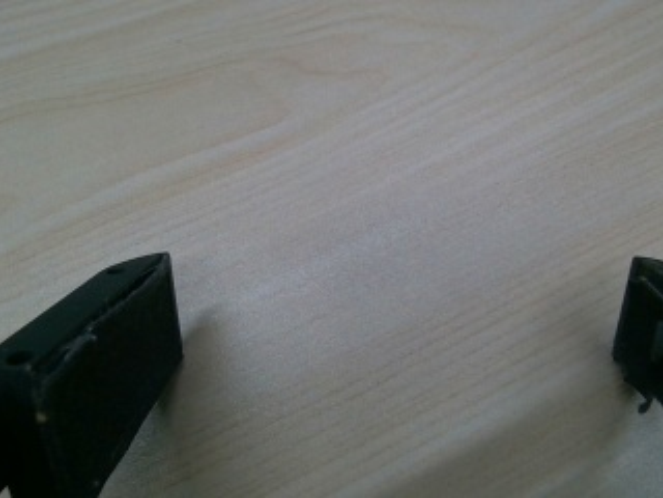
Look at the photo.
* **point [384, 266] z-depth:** 10.7 cm
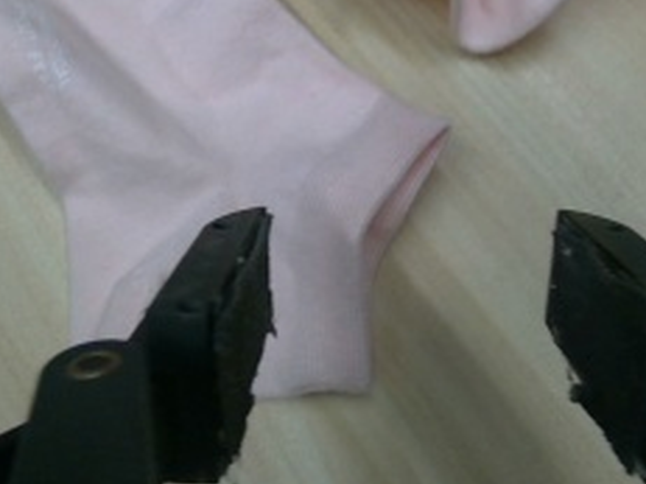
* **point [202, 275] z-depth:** 7.9 cm
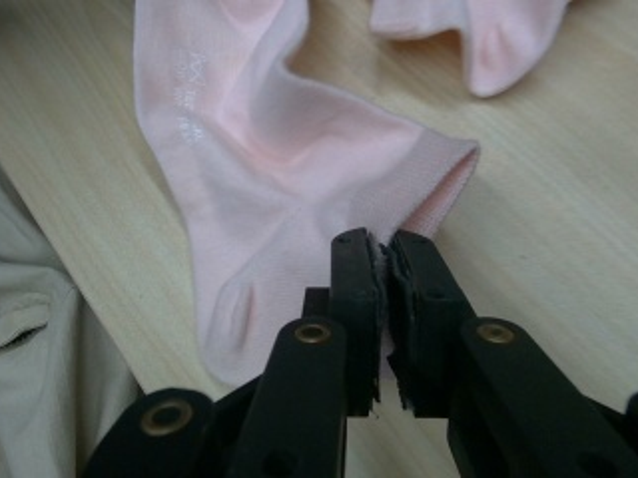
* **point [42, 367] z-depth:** 18.4 cm
